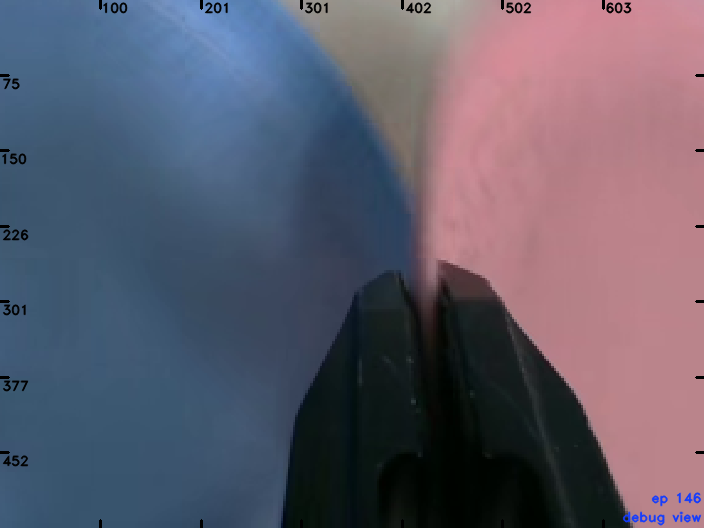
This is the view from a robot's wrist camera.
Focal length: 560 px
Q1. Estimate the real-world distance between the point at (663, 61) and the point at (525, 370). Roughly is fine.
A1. 13 centimeters

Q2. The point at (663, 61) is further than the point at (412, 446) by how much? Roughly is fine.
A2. 9 centimeters

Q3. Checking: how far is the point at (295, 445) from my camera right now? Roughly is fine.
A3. 6 centimeters

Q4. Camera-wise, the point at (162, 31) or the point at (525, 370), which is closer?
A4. the point at (525, 370)

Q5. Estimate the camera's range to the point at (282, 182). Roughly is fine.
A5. 14 centimeters

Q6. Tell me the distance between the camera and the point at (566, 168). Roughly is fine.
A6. 13 centimeters

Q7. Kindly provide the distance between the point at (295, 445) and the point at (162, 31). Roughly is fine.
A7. 12 centimeters

